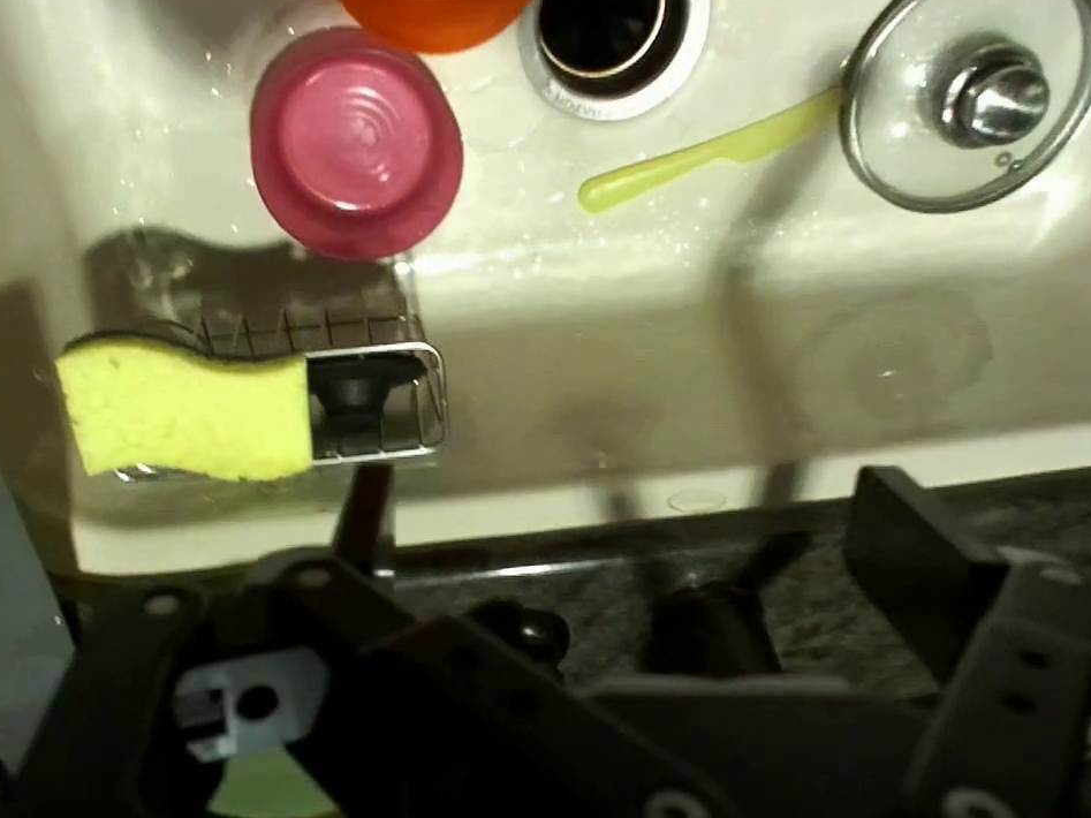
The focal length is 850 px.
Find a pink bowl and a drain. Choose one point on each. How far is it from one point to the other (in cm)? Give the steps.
Pink bowl: at (357, 143), depth: about 49.5 cm
Drain: at (686, 55), depth: about 49.7 cm
Offset across the image: about 19.9 cm
Depth offset = 49.7 - 49.5 = 0.2 cm
Total distance = sqrt(offset across the image^2 + depth offset^2) = sqrt(19.9^2 + 0.2^2) = 19.9 cm
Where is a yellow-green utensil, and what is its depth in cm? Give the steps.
Pixel: (692, 161)
Edges: (579, 205), (838, 107)
Apparent span = sqrt((838 - 579)^2 + (205 - 107)^2) = 277 px
True span: about 16.6 cm
Distance from the camera = focal length * true span / apparent span = 850 * 16.6 / 277 = 50.9 cm
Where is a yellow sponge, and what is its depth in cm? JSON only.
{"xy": [186, 409], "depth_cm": 40.6}
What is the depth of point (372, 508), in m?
0.138
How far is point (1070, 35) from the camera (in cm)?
48.8
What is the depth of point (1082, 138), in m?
0.530
